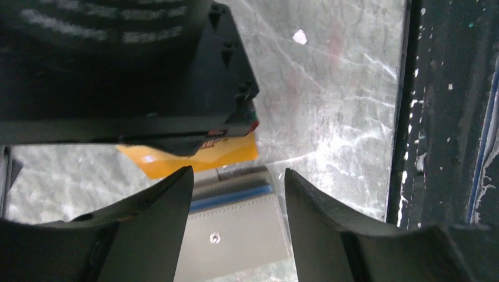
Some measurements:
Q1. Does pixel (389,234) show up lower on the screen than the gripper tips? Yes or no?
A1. yes

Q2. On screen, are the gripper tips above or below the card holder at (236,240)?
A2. above

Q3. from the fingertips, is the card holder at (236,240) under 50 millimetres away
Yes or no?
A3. no

